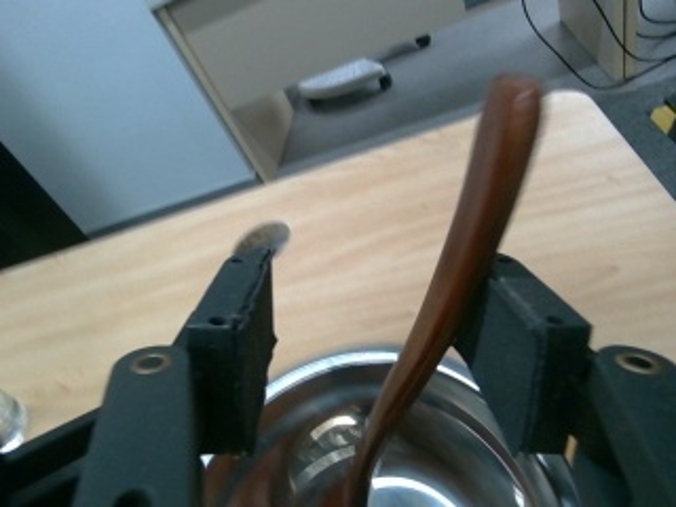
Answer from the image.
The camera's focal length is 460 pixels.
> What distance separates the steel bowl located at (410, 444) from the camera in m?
0.17
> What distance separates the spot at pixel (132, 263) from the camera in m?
0.41
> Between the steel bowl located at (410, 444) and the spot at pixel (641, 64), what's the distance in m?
1.57
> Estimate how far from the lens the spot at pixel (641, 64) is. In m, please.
1.34
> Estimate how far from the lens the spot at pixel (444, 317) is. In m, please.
0.09
